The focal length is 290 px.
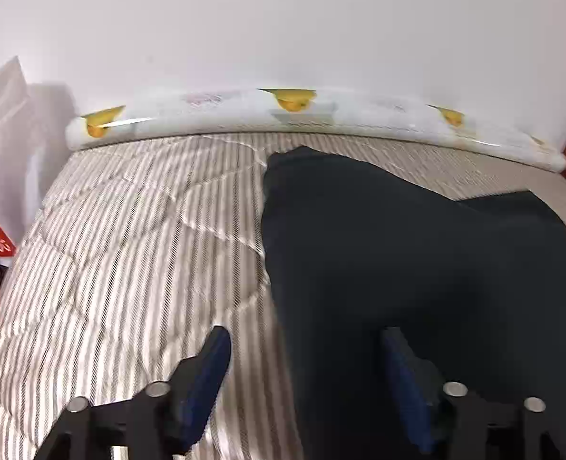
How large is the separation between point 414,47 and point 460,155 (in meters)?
0.167

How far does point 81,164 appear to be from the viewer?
279 millimetres

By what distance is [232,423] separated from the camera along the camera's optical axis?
0.123 m

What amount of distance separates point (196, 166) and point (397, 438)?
0.894 ft

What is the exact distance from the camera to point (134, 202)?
0.773 ft

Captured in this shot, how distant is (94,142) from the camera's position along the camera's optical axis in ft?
0.960

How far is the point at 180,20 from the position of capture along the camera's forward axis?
0.865 feet

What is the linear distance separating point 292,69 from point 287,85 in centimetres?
2.3

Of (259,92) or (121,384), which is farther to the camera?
(259,92)

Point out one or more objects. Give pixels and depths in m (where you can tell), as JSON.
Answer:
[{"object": "striped bed cover", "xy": [128, 250], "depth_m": 0.199}, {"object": "dark navy garment", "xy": [428, 269]}]

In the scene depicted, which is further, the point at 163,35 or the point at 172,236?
the point at 163,35

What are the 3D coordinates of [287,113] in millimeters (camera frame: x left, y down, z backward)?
(-3, -132, -311)

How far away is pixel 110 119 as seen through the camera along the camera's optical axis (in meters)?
0.288

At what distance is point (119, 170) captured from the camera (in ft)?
0.888

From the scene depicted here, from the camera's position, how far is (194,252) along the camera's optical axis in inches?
7.93

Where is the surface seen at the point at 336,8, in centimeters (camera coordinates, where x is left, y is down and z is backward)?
(-5.8, -27.0, -27.1)

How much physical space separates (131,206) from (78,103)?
0.749ft

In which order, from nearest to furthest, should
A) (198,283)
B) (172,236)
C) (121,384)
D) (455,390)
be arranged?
(455,390)
(121,384)
(198,283)
(172,236)
